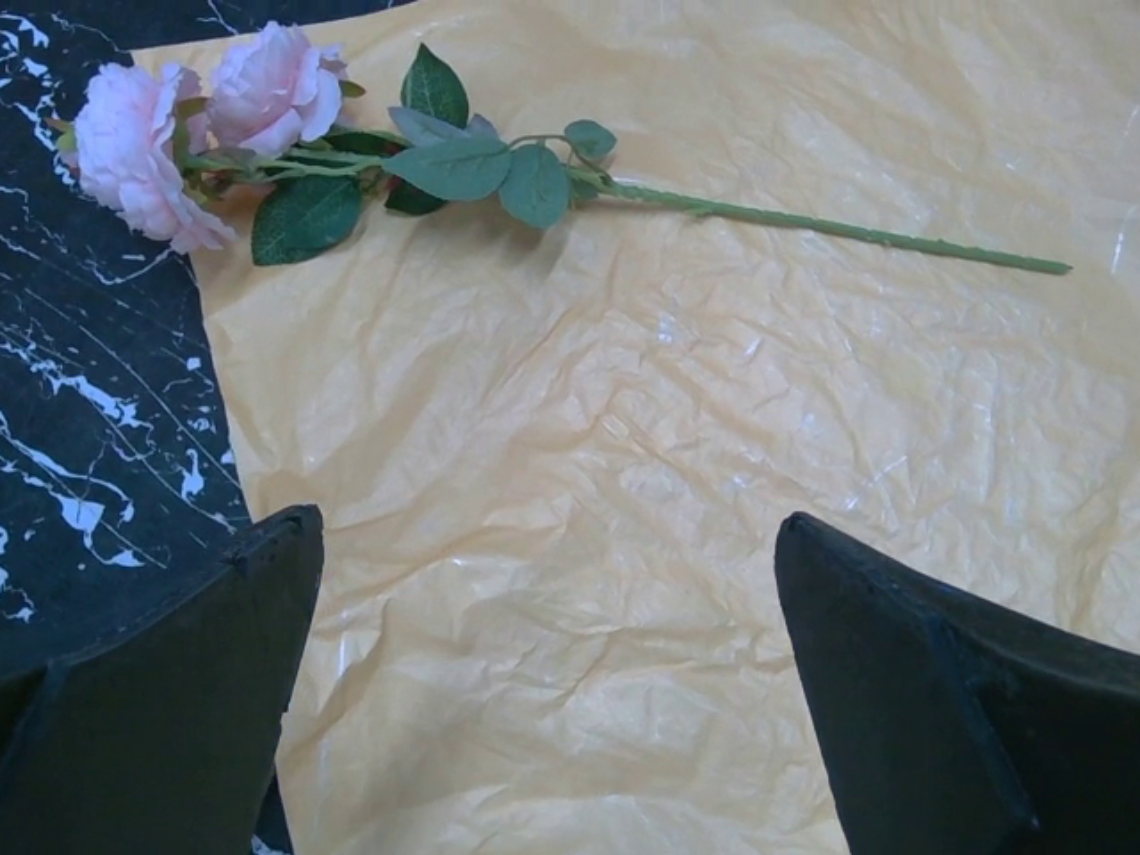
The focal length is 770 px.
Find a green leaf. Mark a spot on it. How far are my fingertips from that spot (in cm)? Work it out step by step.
Where the fingertips would meet: at (545, 526), depth ≈ 14.9 cm
Green leaf: at (307, 218), depth ≈ 35.7 cm
Ahead = object depth - fingertip depth = 35.7 - 14.9 = 20.8 cm
Right of the fingertips ≈ -11.4 cm
Down from the fingertips ≈ -11.8 cm
Total distance = √(ahead² + right² + down²) = √(20.8² + (-11.4)² + (-11.8)²) = 26.5 cm
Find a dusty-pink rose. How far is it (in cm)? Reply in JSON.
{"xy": [129, 123], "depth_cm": 28.5}
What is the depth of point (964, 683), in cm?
8.1
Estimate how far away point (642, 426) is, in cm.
34.1
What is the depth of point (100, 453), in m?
0.338
